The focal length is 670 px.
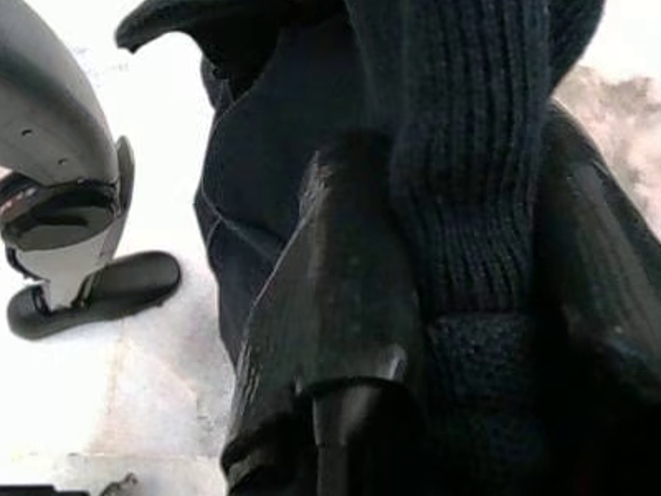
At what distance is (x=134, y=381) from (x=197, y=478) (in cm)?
12.0

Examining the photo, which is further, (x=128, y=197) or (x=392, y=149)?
(x=128, y=197)

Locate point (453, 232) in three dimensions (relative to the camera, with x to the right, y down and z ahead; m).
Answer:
(0.012, -0.001, 0.063)

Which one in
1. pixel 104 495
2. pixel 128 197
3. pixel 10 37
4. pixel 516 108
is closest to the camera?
pixel 516 108

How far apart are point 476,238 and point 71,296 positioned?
2.117ft

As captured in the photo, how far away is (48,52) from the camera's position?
0.33 meters

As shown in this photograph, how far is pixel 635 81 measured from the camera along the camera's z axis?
38.02 inches

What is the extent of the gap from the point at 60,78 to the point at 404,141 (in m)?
0.33

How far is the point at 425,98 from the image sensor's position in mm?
59

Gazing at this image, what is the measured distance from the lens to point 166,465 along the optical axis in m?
0.71

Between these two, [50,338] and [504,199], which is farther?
[50,338]

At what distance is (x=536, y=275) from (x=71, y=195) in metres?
0.41

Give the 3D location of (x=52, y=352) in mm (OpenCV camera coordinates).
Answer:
(-291, 109, 735)

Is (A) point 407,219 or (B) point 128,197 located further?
(B) point 128,197

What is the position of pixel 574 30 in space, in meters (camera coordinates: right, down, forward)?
(0.024, -0.021, 0.063)

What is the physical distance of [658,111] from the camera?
3.127 feet

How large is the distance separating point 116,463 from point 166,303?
17.0 centimetres

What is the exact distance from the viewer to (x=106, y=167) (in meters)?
0.43

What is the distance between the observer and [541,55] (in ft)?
0.19

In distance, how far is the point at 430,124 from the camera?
6.0 centimetres

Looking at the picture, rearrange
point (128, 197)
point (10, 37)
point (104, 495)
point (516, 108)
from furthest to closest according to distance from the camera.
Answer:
point (104, 495), point (128, 197), point (10, 37), point (516, 108)

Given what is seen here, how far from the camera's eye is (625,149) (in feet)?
3.04
